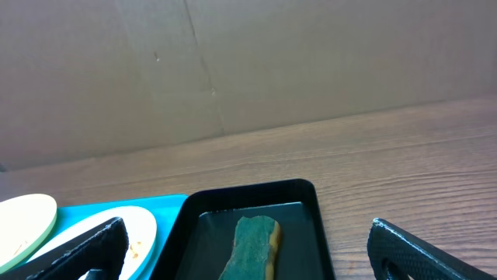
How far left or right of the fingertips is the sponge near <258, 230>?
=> right: 0.013 m
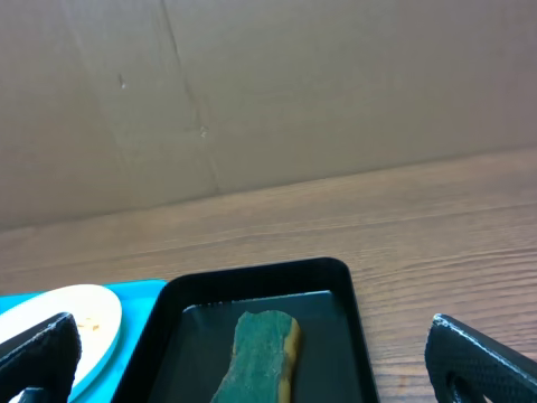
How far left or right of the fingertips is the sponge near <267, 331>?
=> right: 0.013 m
